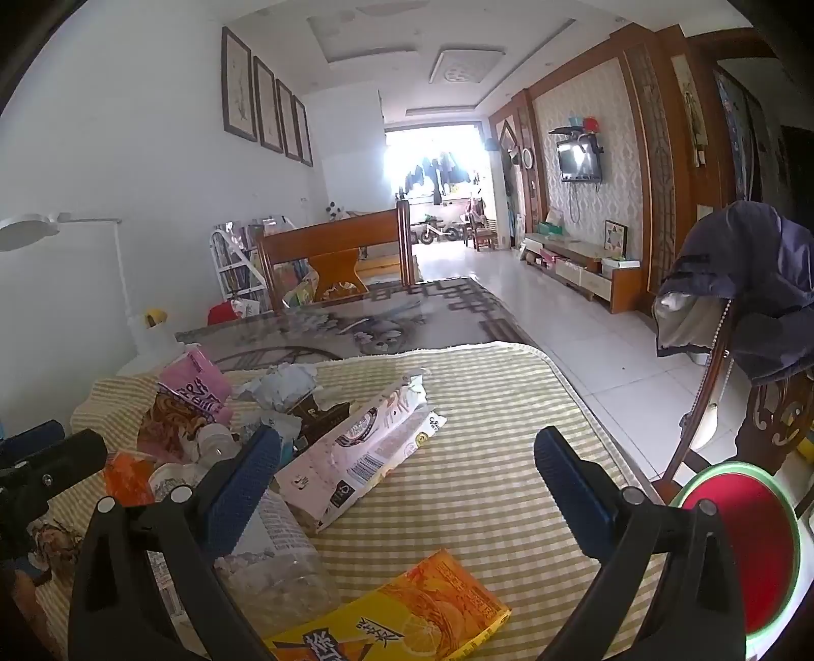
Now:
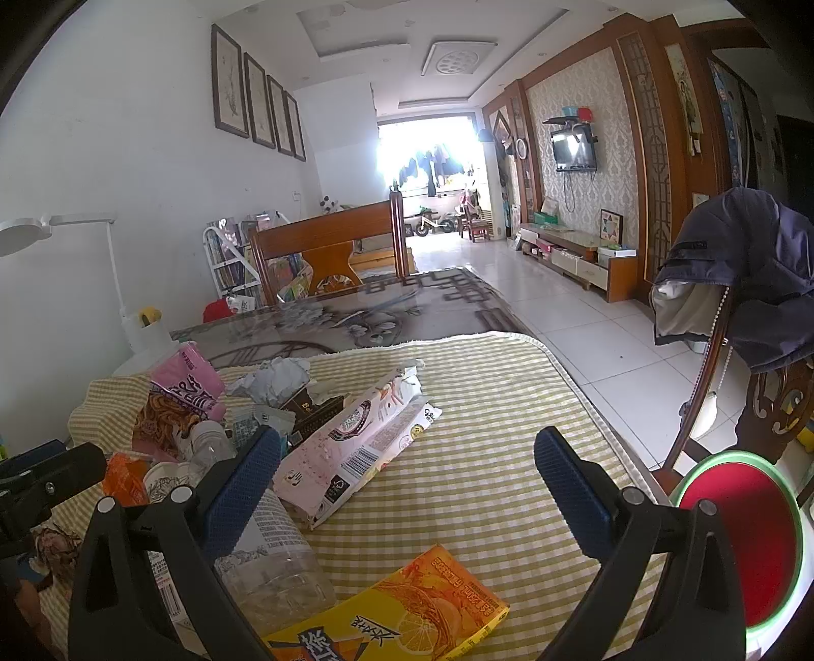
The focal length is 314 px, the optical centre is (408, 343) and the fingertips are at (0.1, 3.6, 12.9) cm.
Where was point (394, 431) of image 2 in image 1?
[399, 439]
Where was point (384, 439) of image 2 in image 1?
[390, 446]
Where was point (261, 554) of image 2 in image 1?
[268, 556]
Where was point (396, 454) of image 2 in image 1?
[401, 461]
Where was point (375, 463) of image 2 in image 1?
[380, 470]
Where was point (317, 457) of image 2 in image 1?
[323, 462]
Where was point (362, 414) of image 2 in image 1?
[369, 421]
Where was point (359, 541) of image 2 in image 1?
[364, 545]
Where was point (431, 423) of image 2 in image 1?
[436, 431]
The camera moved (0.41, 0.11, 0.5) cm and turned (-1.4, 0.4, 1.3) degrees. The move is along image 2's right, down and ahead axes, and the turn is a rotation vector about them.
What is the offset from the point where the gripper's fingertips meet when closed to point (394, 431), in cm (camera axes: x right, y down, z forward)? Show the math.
In image 1: (399, 439)
Lens distortion: small
Without the rotation = (399, 439) rotated by (1.4, -0.4, -1.3) degrees = (399, 431)
Shift in x = 399 - 394 = 5 px, too small to triangulate
Estimated depth ≈ 25.6 cm
Right of the camera ≈ -1.2 cm
Down from the camera ≈ 7.5 cm
Offset = (right, down, depth) - fingertips = (-1.2, 7.5, 25.6) - (0.1, 3.6, 12.9) = (-1.3, 3.9, 12.7) cm
Would closing now pinch that exact spot? no
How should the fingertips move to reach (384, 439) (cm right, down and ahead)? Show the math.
In image 1: (390, 446)
Lens distortion: small
Without the rotation = (390, 446) rotated by (1.4, -0.4, -1.3) degrees = (390, 438)
Shift in x = 390 - 384 = 6 px, too small to triangulate
Estimated depth ≈ 25.0 cm
Right of the camera ≈ -1.9 cm
Down from the camera ≈ 8.0 cm
Offset = (right, down, depth) - fingertips = (-1.9, 8.0, 25.0) - (0.1, 3.6, 12.9) = (-2.0, 4.4, 12.1) cm
Would closing now pinch that exact spot? no
